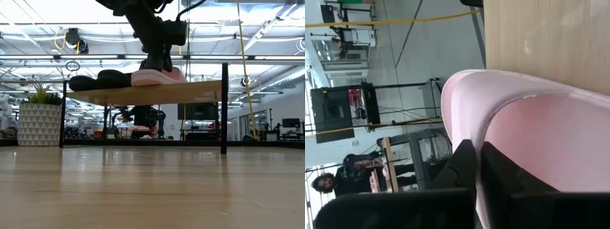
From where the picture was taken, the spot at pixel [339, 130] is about 2.25m away.
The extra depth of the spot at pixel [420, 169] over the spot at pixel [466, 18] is 0.37m.
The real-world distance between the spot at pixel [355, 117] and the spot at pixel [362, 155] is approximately 0.55m.
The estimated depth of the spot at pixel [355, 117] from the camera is 2.38m.
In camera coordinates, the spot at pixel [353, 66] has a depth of 5.69m.
